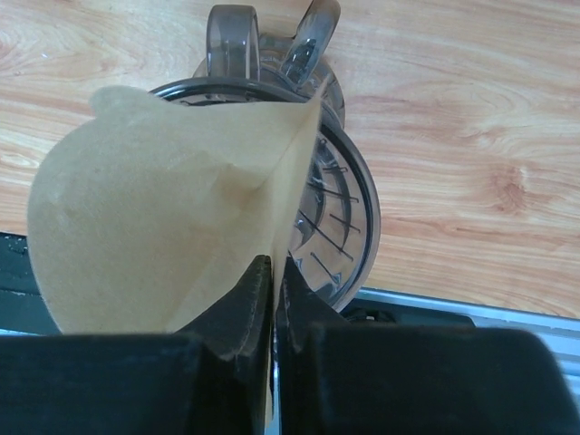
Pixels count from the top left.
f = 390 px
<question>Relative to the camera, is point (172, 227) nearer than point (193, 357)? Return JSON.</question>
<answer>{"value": false}</answer>
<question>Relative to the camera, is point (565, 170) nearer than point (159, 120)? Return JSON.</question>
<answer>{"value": false}</answer>
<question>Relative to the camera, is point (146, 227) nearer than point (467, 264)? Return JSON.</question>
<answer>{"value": true}</answer>
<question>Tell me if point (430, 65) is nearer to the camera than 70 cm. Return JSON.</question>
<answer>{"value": true}</answer>
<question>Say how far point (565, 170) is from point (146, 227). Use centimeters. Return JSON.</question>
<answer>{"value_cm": 31.4}</answer>
